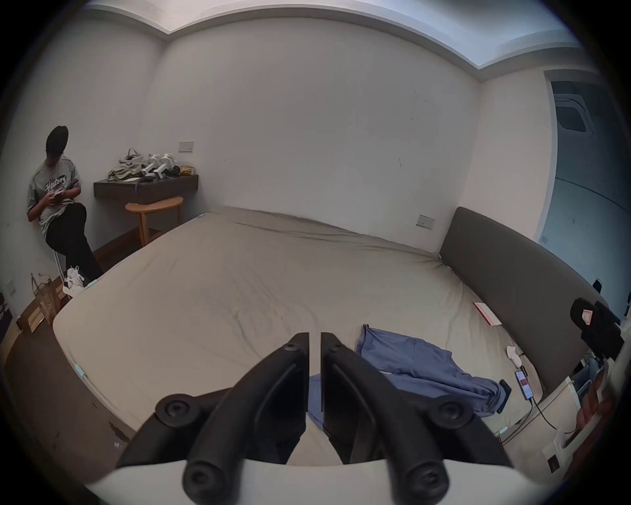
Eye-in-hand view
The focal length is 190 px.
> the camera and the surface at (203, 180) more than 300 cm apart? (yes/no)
no
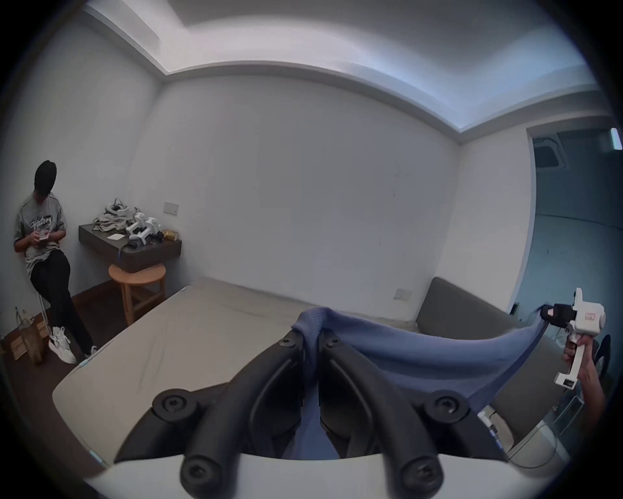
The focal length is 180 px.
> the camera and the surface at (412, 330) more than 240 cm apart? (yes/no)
no
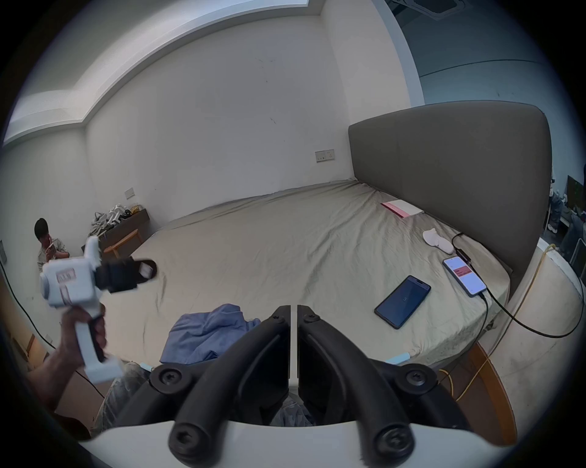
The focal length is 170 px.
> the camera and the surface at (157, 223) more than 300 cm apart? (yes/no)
no
